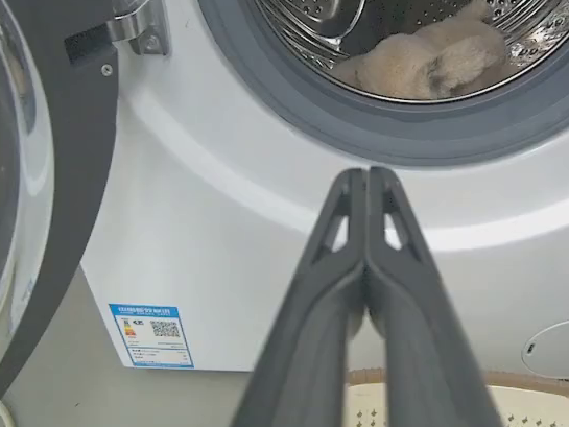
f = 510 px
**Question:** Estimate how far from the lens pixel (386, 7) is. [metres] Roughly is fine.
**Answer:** I'd estimate 0.67 metres.

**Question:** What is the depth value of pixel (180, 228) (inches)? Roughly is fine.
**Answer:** Approximately 18 inches.

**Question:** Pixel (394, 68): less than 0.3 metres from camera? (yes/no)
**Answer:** no

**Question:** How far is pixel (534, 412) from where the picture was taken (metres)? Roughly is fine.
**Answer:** Approximately 0.44 metres.

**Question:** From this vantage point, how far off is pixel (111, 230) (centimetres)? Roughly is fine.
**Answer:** The camera is 48 centimetres from pixel (111, 230).

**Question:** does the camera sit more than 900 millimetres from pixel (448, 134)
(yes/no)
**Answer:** no

